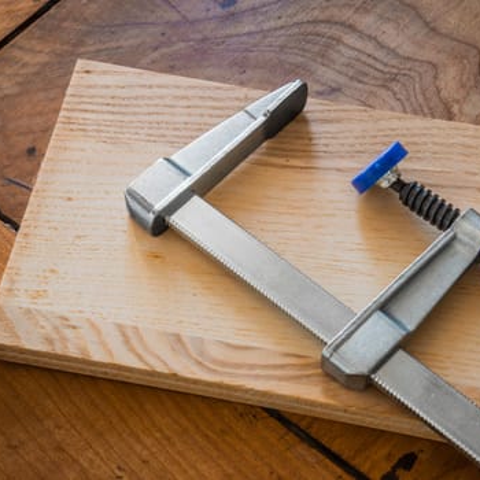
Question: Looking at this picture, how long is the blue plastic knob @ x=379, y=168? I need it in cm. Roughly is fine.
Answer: 3 centimetres

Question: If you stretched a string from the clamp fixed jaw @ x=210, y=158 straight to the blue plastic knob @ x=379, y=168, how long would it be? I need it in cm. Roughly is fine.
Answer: 9 centimetres

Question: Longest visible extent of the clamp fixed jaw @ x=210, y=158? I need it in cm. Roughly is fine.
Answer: 12 centimetres

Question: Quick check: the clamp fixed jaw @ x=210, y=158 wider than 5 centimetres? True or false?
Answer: false

